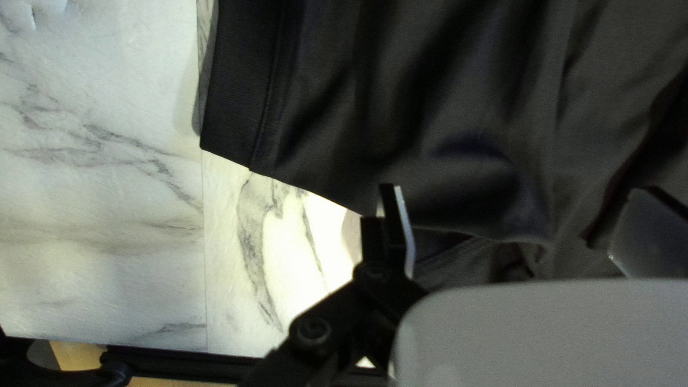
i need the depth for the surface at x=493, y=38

17.4 cm

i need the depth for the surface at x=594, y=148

20.5 cm

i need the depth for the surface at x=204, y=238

25.9 cm

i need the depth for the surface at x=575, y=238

23.9 cm

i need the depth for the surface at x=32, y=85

19.6 cm

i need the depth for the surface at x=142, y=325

31.0 cm

